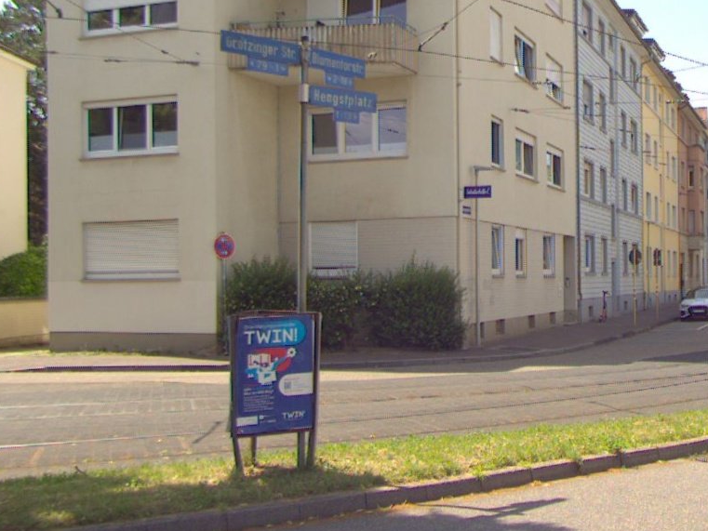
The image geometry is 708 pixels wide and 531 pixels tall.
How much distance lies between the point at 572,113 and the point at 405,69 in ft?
42.3

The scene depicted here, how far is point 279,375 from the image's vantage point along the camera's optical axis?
23.6ft

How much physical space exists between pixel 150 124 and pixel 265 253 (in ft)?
18.2

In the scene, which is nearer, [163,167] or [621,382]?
[621,382]

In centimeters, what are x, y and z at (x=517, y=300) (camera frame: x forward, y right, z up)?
(2838, 514, -107)

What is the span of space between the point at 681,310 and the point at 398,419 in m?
31.9

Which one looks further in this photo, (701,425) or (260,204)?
(260,204)

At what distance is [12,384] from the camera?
16.3 metres

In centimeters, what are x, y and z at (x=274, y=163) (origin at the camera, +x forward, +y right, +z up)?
(2564, -207, 268)

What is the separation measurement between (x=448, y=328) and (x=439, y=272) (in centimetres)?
137

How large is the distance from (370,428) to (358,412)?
120 centimetres

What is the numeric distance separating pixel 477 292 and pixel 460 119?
4.62 m

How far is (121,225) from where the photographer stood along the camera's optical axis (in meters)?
24.6

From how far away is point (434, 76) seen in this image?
2342cm

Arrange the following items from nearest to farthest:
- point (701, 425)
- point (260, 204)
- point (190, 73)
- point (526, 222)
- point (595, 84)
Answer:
point (701, 425) < point (190, 73) < point (260, 204) < point (526, 222) < point (595, 84)

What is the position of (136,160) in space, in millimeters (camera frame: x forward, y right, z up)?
(24192, -5342, 2549)

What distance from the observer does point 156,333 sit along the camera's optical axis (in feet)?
78.4

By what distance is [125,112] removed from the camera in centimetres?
2456

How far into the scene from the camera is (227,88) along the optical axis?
2391 cm

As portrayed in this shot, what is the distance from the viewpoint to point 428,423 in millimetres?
11253

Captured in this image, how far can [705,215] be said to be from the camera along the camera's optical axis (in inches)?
2974

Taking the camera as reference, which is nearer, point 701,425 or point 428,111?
point 701,425

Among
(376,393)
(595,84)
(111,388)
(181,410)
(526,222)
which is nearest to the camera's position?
(181,410)
